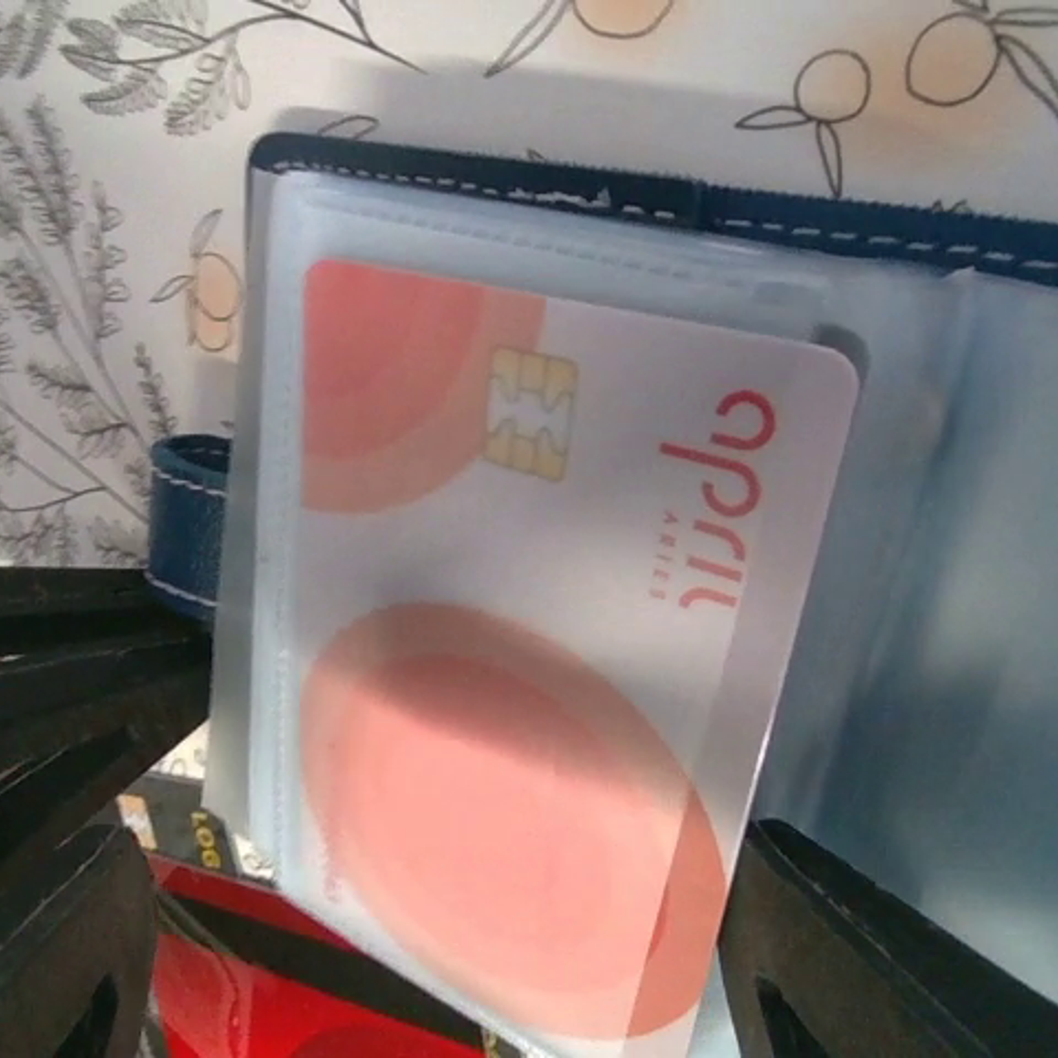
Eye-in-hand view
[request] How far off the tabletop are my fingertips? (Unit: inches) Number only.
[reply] 1.0
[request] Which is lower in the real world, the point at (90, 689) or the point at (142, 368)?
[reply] point at (142, 368)
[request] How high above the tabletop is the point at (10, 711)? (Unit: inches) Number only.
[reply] 1.5
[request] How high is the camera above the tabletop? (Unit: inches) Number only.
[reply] 3.6
